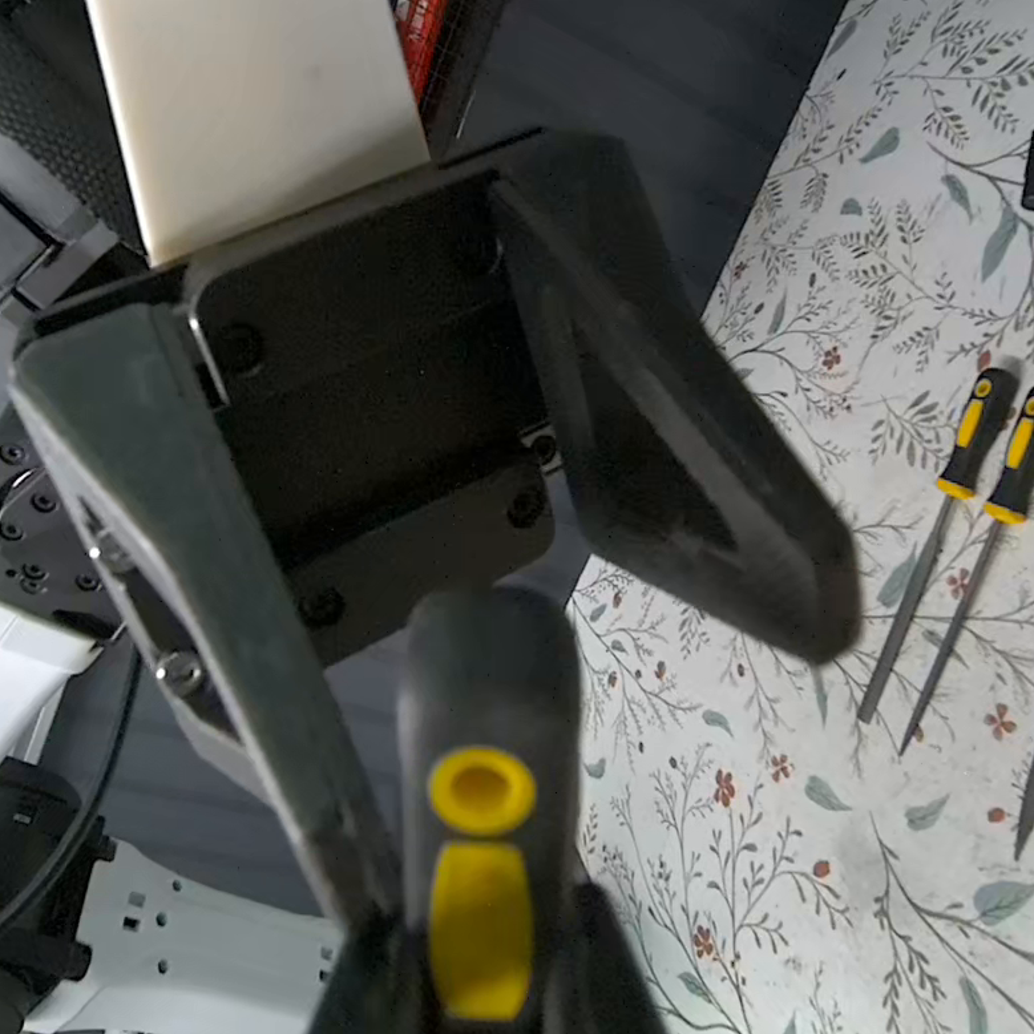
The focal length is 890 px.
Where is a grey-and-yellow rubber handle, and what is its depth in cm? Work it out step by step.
Location: (485, 958)
Opposite edges: (404, 876), (569, 876)
Apparent size = 569 − 404 = 165 px
True size ≈ 1.4 cm
Depth = focal length × true size ÷ apparent size = 890 × 1.4 ÷ 165 = 7.6 cm
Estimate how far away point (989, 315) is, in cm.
46.1
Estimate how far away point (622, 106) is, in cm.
66.7
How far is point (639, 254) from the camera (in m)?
0.135
